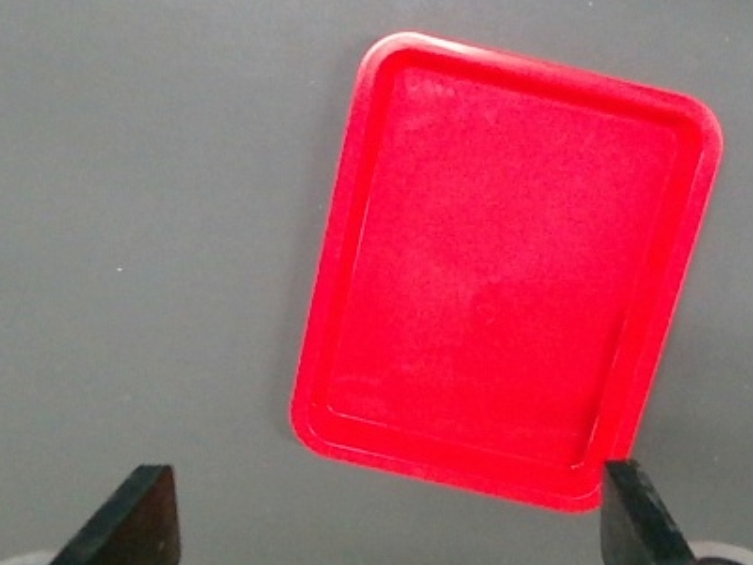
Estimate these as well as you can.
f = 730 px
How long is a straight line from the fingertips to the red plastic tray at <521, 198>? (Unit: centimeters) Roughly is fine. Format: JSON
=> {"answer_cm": 41}
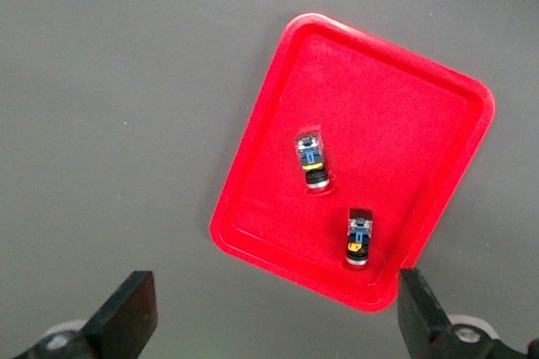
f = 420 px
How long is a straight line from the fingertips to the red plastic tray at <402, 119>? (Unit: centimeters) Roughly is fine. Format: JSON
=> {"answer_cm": 39}
